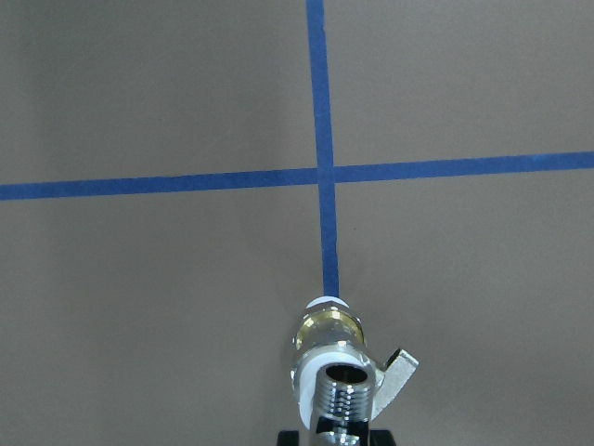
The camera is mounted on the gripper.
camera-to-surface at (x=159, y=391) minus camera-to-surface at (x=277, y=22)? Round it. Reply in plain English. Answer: Looks like 0.04 meters.
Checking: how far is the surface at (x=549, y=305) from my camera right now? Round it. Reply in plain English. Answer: 0.27 meters, roughly.
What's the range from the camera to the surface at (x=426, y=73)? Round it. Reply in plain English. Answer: The depth is 0.25 meters.
